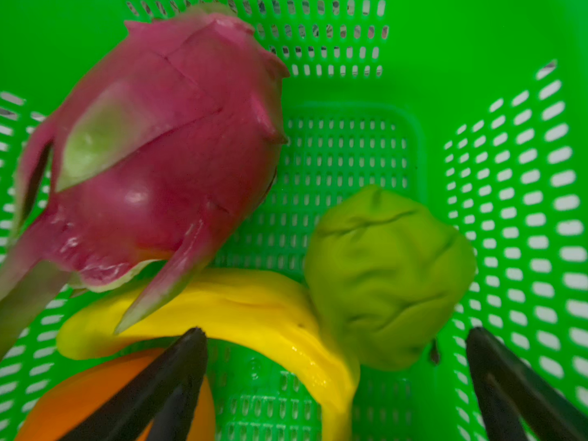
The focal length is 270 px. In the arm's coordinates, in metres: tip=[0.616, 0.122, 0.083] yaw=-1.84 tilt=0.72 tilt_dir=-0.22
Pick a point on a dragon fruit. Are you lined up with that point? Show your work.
Dragon fruit: pixel (164, 158)
Going straight down, the gripper lands at: (333, 323)
Gap right in the picture: about -0.056 m
Gap up in the picture: about 0.058 m
Picture right, in the arm's axes = (cos(yaw), sin(yaw)) = (cos(-1.84), sin(-1.84)) = (-0.266, -0.964)
Picture up, in the arm's axes = (-sin(yaw), cos(yaw)) = (0.964, -0.266)
Move = gap right * picture right + gap up * picture up = -0.056 * (-0.266, -0.964) + 0.058 * (0.964, -0.266) = (0.071, 0.039) m
Goal = tip + move = (0.616, 0.122) + (0.071, 0.039) = (0.687, 0.161) m
Length of the move = sqrt(0.071^2 + 0.039^2) = 0.081 m
Lined up (within 0.02 m)? 0.081 >= 0.02, so no
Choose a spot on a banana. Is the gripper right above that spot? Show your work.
Banana: pixel (227, 307)
Going straight down, the gripper lands at: (333, 323)
Gap right in the picture: about -0.048 m
Gap up in the picture: about 0.008 m
Picture right, in the arm's axes = (cos(yaw), sin(yaw)) = (cos(-1.84), sin(-1.84)) = (-0.266, -0.964)
Picture up, in the arm's axes = (-sin(yaw), cos(yaw)) = (0.964, -0.266)
Move = gap right * picture right + gap up * picture up = -0.048 * (-0.266, -0.964) + 0.008 * (0.964, -0.266) = (0.020, 0.044) m
Goal = tip + move = (0.616, 0.122) + (0.020, 0.044) = (0.636, 0.166) m
Length of the move = sqrt(0.020^2 + 0.044^2) = 0.048 m
Lined up (within 0.02 m)? 0.048 >= 0.02, so no
